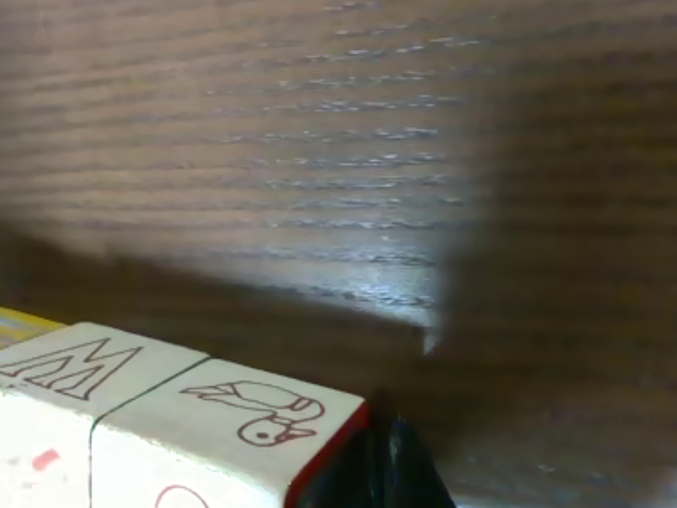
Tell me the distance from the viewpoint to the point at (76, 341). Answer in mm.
109 millimetres
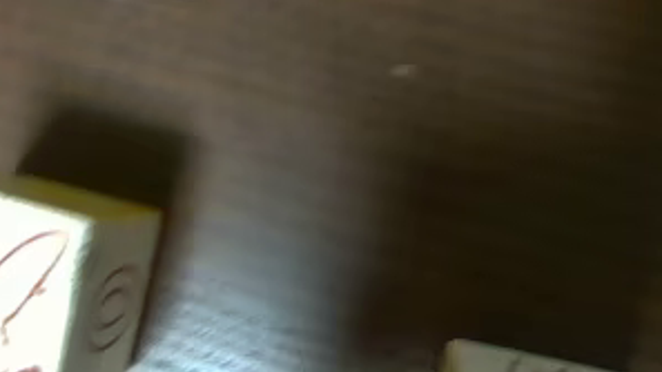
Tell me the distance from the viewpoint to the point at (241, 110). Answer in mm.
126 millimetres
